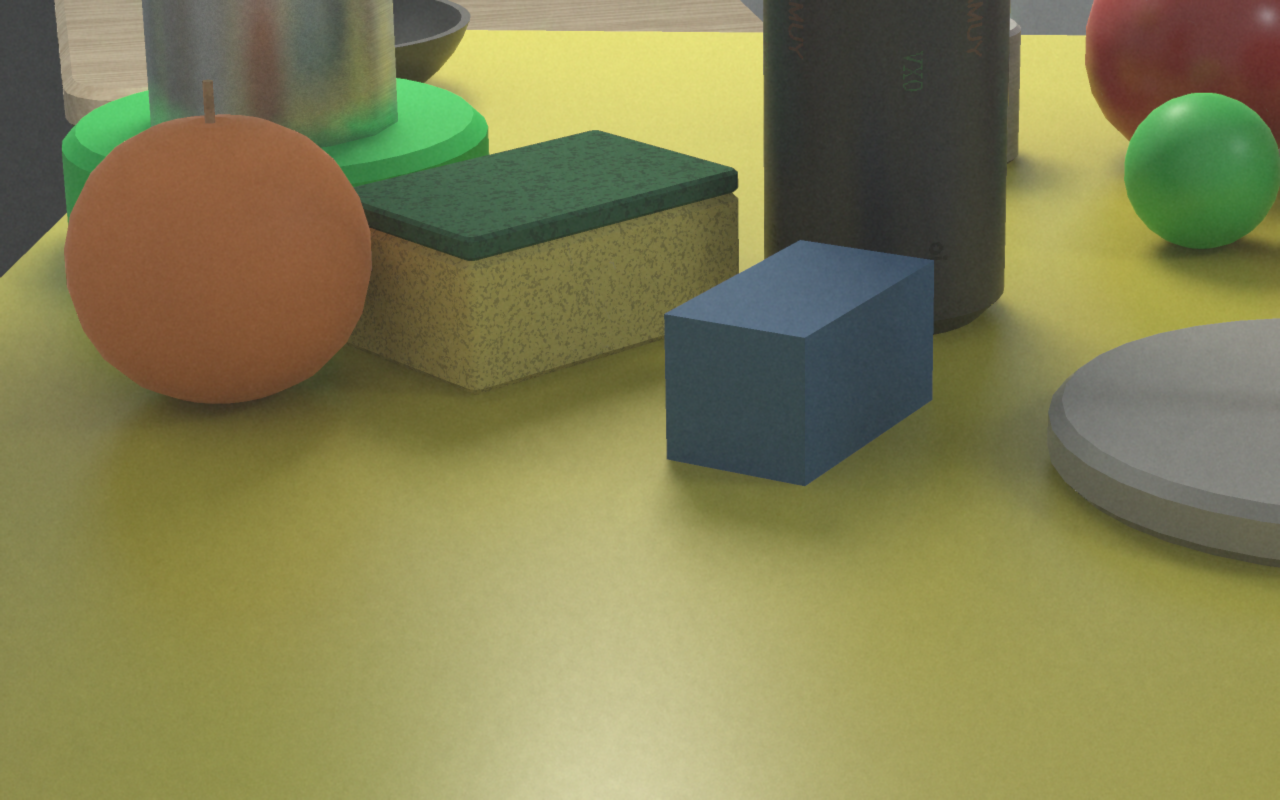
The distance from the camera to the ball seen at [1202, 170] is 84.7 centimetres.
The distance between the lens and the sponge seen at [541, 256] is 76.9 centimetres.
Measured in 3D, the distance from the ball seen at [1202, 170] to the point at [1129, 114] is 9.0 centimetres.
